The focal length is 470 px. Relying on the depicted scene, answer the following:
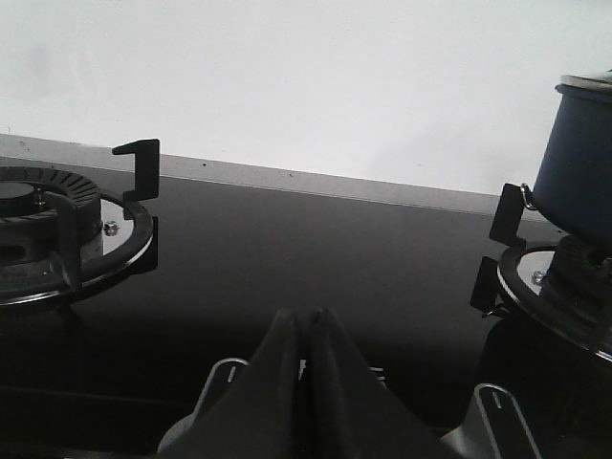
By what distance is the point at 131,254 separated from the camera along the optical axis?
1.034ft

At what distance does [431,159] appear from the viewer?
1.865ft

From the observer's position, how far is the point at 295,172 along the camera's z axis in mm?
566

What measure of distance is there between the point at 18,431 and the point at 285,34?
43.8 centimetres

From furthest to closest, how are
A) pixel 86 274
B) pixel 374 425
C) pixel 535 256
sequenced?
pixel 535 256
pixel 86 274
pixel 374 425

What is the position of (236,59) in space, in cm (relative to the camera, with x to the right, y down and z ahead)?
(-7.7, -16.6, 52.2)

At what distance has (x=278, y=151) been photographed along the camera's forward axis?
56.2cm

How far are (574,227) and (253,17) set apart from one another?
37.6 cm

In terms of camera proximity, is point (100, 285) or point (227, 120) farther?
point (227, 120)

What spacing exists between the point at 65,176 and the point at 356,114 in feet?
1.048

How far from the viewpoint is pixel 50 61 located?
0.519 metres

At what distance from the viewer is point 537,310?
1.012 ft

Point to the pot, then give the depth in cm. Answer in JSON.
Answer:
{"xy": [579, 172], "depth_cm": 28.5}

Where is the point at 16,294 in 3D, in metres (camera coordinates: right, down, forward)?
(-0.158, 0.045, 0.259)

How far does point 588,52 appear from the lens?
1.724ft

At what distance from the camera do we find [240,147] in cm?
55.9

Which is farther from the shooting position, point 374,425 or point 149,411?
point 149,411

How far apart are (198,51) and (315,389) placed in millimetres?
492
